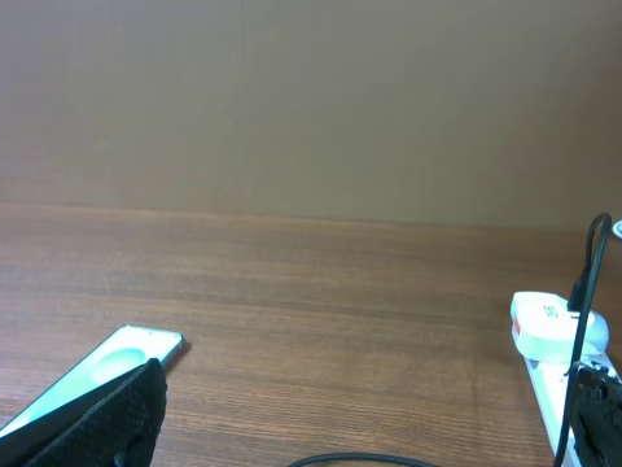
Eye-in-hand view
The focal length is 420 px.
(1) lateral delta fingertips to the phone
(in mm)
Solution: 209 to the left
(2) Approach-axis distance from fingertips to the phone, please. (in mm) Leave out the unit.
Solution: 222
